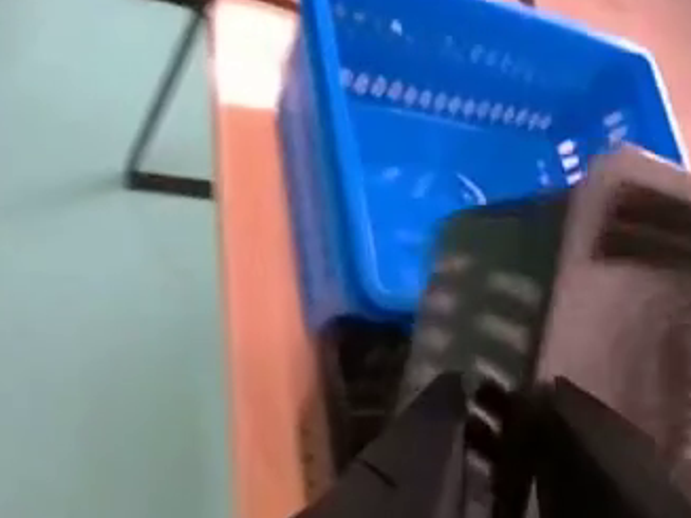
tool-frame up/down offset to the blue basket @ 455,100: Up by 33 mm.
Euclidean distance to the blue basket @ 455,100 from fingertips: 191 mm.
